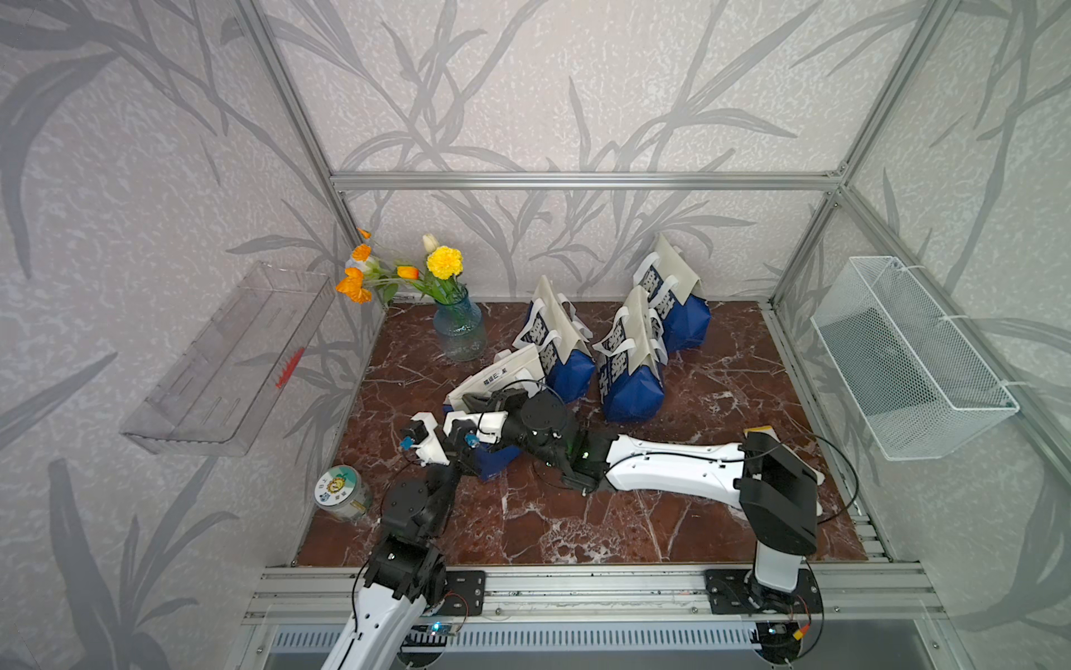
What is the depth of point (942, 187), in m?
0.74
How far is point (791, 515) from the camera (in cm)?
45.4
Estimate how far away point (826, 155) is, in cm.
93.6
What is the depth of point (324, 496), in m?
0.78
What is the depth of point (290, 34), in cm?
75.2
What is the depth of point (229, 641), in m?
0.71
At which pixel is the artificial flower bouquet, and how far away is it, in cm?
(364, 272), 93.2 cm
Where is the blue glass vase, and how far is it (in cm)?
(459, 331), 101.0 cm
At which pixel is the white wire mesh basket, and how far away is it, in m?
(935, 403), 0.609 m
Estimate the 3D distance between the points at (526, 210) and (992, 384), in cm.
94.0
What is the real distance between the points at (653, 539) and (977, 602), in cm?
52.1
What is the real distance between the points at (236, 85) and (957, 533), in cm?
147.4
